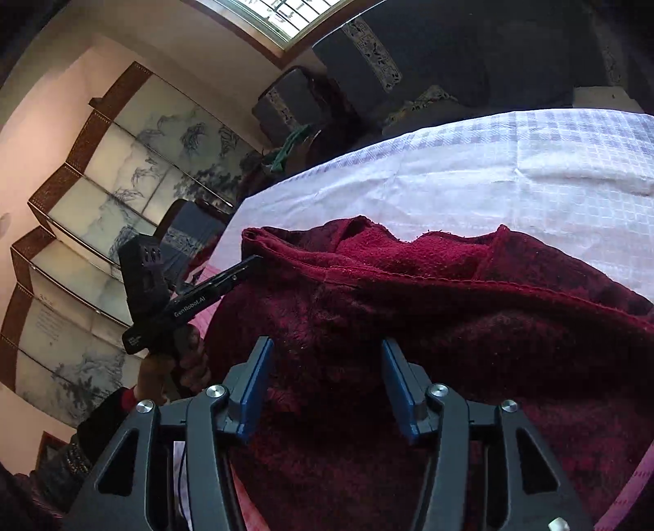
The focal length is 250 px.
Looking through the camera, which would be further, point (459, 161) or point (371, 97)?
point (371, 97)

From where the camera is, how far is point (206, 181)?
68.92 inches

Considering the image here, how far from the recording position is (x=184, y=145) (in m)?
1.541

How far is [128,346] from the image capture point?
0.192 m

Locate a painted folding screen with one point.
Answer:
(103, 184)

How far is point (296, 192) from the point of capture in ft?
1.607

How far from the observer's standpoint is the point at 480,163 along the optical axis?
8.45 inches

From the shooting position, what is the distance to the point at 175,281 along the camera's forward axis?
1445 millimetres

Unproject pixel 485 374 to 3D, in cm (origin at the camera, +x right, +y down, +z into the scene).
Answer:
(8.1, 4.9, 10.3)

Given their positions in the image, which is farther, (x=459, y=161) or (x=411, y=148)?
(x=411, y=148)

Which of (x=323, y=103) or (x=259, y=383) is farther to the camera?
(x=323, y=103)

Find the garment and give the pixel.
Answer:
(450,327)

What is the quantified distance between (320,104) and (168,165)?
4.116ft

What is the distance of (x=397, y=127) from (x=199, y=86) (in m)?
1.706

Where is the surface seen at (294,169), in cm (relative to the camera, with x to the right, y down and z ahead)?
(-13.6, -46.9, 101.2)

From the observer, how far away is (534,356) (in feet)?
0.289

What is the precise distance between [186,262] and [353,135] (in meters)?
1.254

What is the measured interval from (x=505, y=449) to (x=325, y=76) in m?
1.624

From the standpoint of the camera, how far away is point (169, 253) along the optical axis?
55.07 inches
